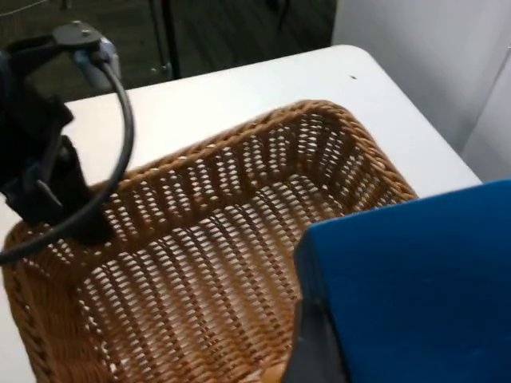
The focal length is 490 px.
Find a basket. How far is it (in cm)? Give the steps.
Position in the image: (207, 264)
Edges: (137, 169), (282, 361)
Apparent span = √((282 − 137)² + (361 − 169)²) = 241 px
Physical span ≈ 21.2 cm
Depth = focal length × physical span ÷ apparent span = 490 × 21.2 ÷ 241 = 43.1 cm
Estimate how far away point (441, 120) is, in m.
0.758
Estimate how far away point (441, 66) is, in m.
0.725
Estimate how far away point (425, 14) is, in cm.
72.3
